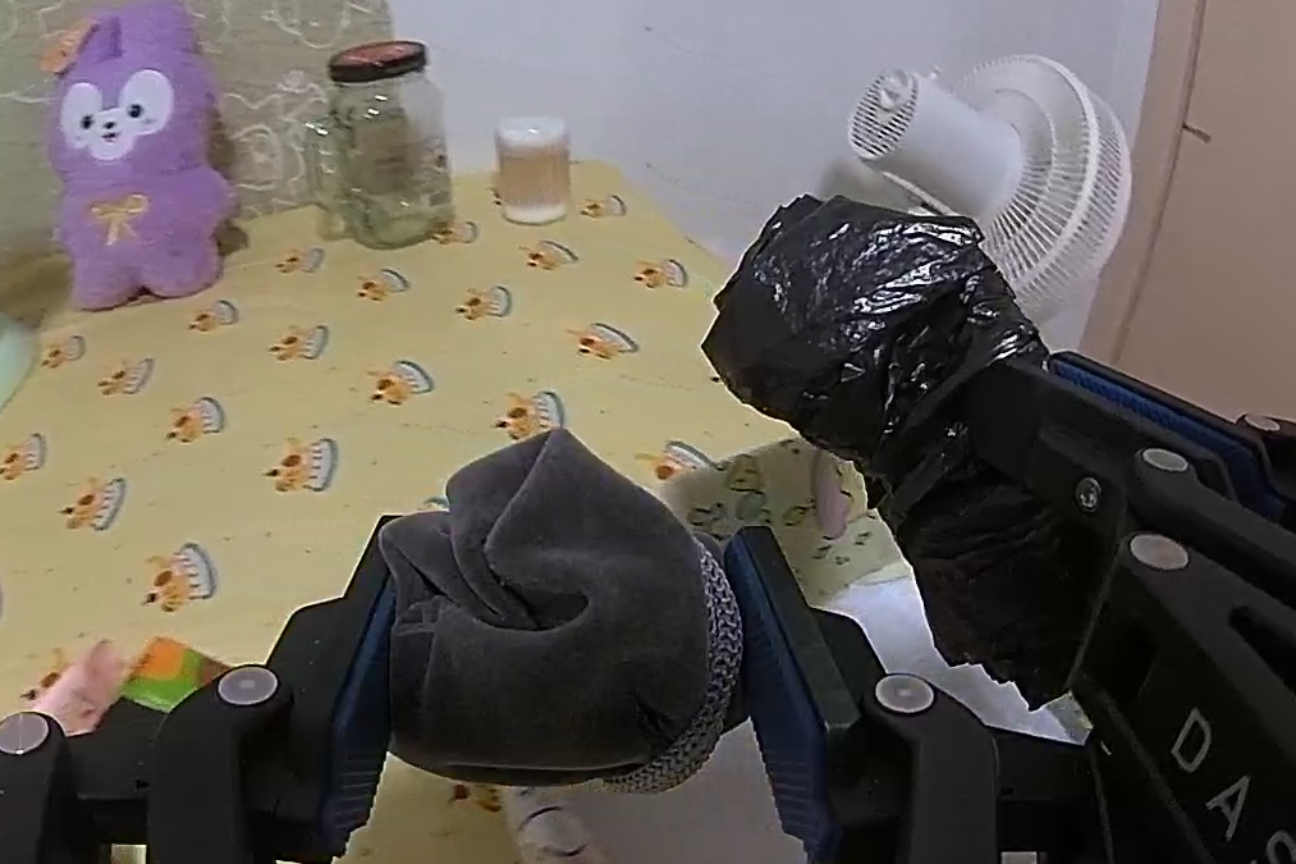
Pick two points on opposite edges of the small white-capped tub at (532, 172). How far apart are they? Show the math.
Real size ≈ 8.1 cm
Edges: (533, 118), (533, 224)
Apparent size = 224 − 118 = 106 px
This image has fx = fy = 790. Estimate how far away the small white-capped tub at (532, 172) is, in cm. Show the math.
Distance from the camera = focal length × real size ÷ apparent size = 790 × 8.1 ÷ 106 = 60.4 cm
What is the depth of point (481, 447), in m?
0.381
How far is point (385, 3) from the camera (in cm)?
58.4
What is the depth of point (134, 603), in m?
0.295
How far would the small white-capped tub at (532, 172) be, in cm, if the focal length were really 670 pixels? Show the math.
Distance from the camera = focal length × real size ÷ apparent size = 670 × 8.1 ÷ 106 = 51.2 cm
